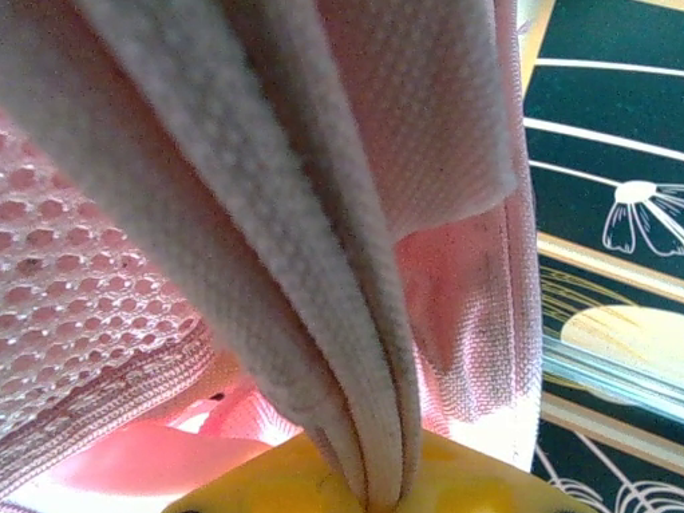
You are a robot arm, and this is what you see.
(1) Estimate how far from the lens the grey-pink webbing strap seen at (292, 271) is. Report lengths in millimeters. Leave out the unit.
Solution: 67
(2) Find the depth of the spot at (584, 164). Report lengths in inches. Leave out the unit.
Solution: 20.7
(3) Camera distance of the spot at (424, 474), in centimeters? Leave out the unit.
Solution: 8.1
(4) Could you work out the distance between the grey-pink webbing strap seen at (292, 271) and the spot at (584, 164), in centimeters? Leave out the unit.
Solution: 53.3
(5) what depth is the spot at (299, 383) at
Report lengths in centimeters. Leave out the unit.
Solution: 7.2
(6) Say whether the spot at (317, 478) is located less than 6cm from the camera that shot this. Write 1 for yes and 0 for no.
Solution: 0
